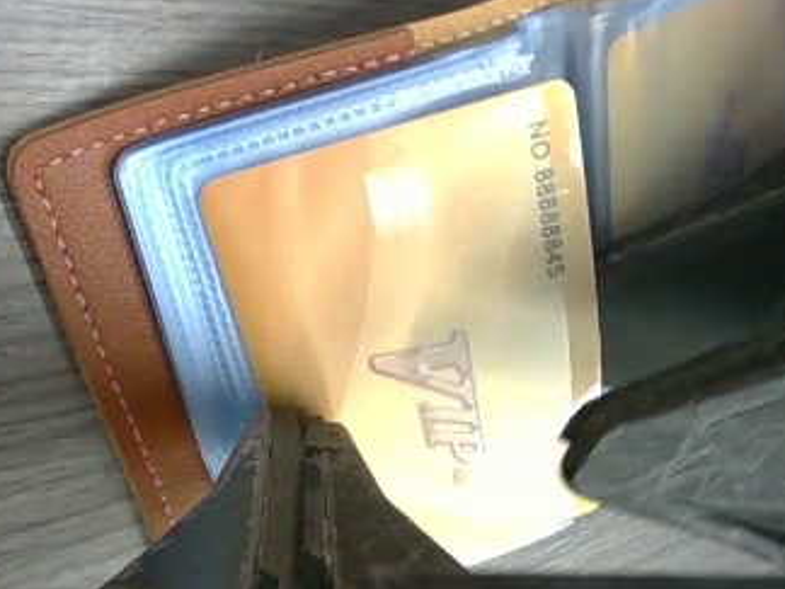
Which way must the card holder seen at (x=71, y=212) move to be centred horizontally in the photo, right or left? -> right
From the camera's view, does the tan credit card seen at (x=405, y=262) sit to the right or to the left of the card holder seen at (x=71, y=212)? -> right
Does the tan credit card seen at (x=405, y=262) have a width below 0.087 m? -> yes
